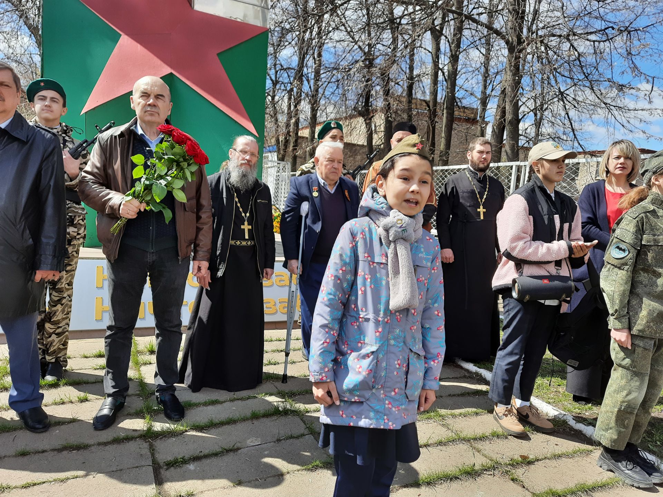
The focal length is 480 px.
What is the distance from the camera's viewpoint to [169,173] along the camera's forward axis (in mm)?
2863

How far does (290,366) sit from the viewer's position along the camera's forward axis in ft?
14.2

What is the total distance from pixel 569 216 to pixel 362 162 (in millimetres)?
19747

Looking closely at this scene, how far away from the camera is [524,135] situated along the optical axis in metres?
10.1

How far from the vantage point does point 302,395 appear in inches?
144

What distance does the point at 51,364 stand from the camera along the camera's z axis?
3674 mm

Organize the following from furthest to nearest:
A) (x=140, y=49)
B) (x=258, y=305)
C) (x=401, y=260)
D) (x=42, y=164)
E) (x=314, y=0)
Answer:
(x=314, y=0)
(x=140, y=49)
(x=258, y=305)
(x=42, y=164)
(x=401, y=260)

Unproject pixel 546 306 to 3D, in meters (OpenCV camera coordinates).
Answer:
(1.43, 0.39, 3.19)

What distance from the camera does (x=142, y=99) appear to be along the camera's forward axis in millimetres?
3002

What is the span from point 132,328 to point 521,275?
101 inches

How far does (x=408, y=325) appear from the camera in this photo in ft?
6.41

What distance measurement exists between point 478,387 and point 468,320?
2.54ft

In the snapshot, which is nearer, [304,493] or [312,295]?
[304,493]

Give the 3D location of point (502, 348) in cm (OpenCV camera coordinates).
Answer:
(117, 68, 326)

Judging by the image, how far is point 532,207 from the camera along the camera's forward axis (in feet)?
10.3

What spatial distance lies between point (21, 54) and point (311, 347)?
14519 mm

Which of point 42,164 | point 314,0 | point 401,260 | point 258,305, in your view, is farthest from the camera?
point 314,0

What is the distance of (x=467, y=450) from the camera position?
9.66 feet

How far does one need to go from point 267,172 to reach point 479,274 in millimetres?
12053

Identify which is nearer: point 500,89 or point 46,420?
point 46,420

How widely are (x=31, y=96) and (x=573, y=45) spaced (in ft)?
27.6

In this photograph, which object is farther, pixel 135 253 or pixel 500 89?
pixel 500 89

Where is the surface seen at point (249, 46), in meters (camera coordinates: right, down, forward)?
(-1.18, -2.93, 6.92)
